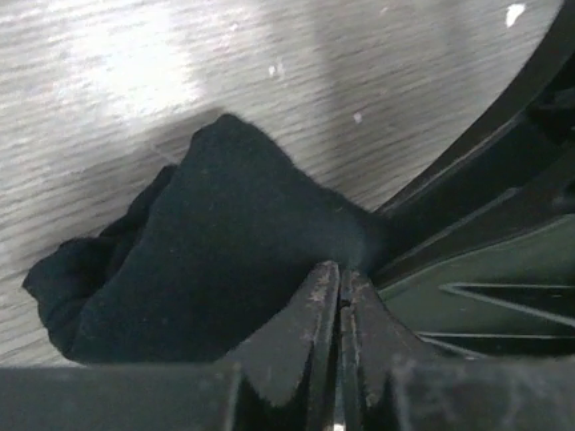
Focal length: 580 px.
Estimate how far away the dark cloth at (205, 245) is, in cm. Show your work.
Physical size ≈ 7.2 cm
Endpoints: (49, 338), (313, 182)
Apparent size = √((313 − 49)² + (338 − 182)²) = 307 px
Depth = focal length × physical size ÷ apparent size = 580 × 7.2 ÷ 307 = 13.6 cm
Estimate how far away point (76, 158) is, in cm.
15.0
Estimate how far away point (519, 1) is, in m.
0.225
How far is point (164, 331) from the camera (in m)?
0.128
